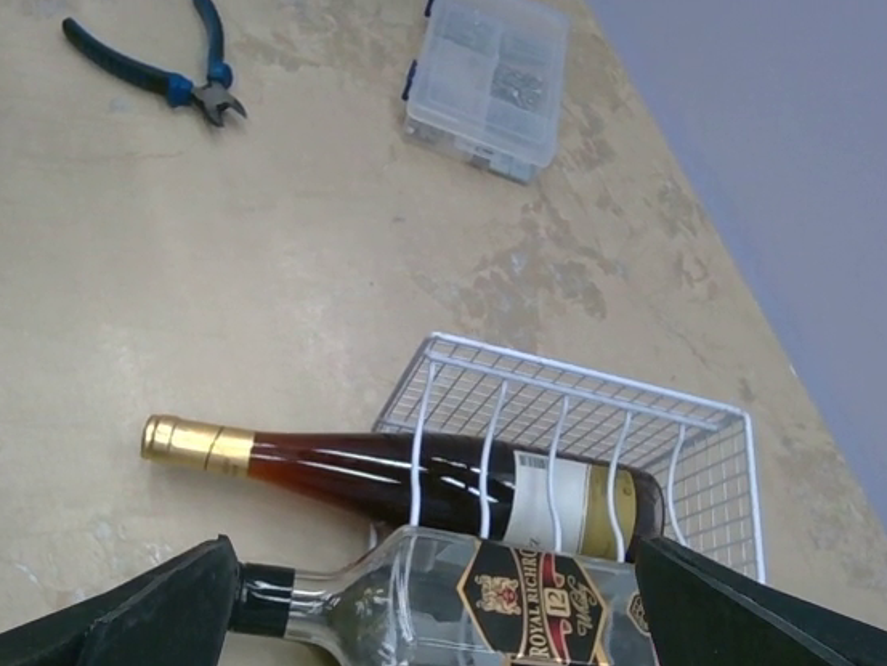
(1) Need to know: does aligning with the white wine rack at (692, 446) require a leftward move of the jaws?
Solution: Nope
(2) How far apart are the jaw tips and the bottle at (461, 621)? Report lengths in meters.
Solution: Approximately 0.150 meters
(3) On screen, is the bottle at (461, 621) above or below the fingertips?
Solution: Below
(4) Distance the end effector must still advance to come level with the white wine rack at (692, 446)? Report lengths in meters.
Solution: Approximately 0.222 meters
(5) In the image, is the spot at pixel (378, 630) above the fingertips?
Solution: Nope
